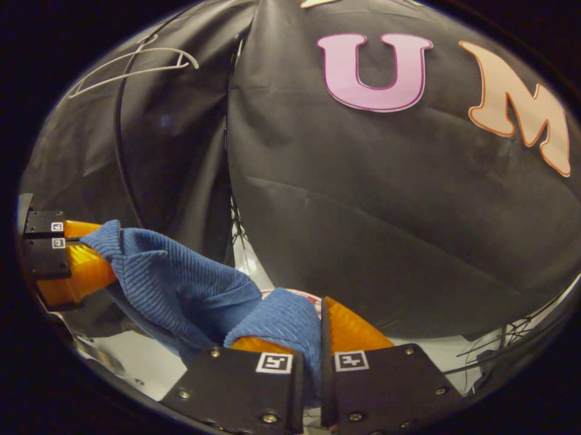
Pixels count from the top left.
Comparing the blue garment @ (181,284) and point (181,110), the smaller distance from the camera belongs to the blue garment @ (181,284).
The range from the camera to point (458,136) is 24 centimeters.
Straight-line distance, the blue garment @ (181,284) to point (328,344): 11 centimeters.
